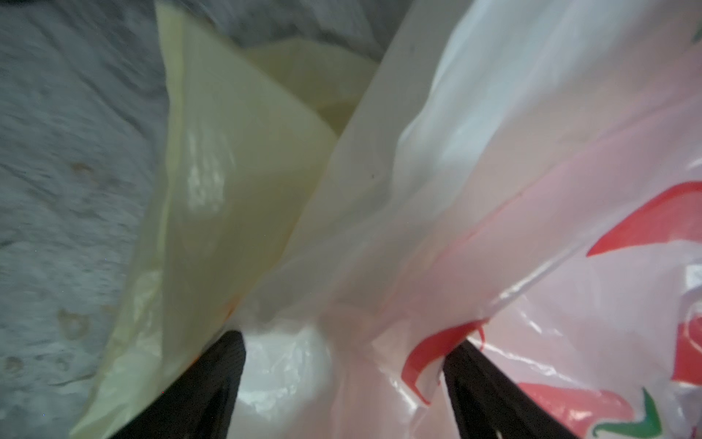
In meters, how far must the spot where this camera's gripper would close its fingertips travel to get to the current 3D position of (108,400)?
0.14

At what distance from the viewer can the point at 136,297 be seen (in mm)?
129

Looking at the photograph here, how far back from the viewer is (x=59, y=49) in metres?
0.11

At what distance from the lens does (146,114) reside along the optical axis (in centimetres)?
11.8

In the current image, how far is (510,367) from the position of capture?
0.16m

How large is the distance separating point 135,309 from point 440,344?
153mm

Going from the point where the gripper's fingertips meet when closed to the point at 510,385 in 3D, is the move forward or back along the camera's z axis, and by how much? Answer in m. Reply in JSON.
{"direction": "back", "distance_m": 0.029}

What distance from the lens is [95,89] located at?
113 mm

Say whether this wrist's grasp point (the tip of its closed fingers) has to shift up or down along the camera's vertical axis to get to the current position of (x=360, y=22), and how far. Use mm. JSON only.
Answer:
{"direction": "up", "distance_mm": 139}

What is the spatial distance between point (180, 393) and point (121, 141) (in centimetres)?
11.2

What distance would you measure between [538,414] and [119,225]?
0.18 m

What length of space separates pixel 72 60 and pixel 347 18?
128 mm

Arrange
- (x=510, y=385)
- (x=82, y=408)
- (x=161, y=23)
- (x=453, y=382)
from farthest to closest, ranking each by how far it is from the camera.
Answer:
(x=82, y=408) → (x=161, y=23) → (x=453, y=382) → (x=510, y=385)

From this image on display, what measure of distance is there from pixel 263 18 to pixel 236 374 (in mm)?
147

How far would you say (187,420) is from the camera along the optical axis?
6.5 cm

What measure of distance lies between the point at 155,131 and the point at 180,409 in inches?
4.44

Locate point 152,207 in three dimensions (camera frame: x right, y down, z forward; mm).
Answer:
(-98, 0, 124)

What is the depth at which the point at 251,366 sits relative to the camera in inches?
4.71

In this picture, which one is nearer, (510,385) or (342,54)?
(510,385)

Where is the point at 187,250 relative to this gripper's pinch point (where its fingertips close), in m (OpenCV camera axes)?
(-0.083, -0.029, 0.033)

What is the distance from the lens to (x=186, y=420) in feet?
0.21

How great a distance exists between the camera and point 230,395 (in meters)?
0.09

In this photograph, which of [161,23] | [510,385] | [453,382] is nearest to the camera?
[510,385]

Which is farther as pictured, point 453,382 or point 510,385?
point 453,382

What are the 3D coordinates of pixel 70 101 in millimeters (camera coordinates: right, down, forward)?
(-126, -45, 112)

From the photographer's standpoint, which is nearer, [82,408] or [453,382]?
[453,382]

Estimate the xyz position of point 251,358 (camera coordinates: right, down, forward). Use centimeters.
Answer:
(-4.6, 6.8, 11.8)
